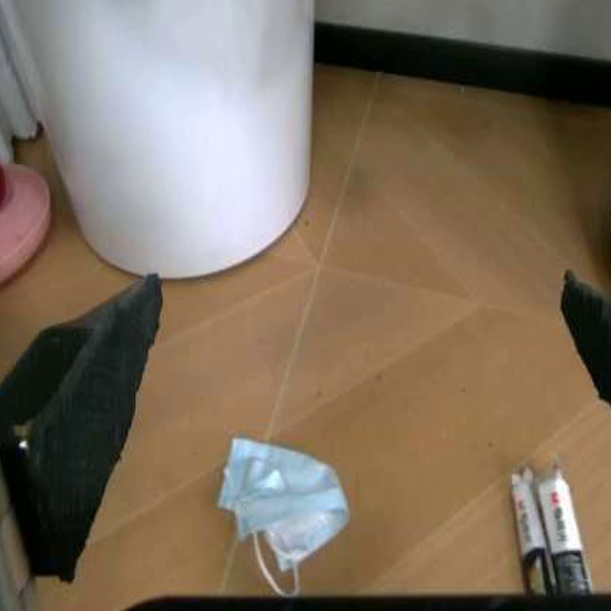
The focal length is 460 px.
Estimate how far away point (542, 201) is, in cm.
67.6
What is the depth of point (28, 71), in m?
0.51
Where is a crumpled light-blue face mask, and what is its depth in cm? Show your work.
Position in the image: (281, 497)
Edge pixels: (223, 469), (324, 544)
Size in pixels = sqrt((324 - 223)^2 + (544 - 469)^2) = 126 px
True size: about 10.8 cm
Depth = focal length * true size / size in pixels = 460 * 10.8 / 126 = 39.4 cm
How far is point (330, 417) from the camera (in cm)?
48.3
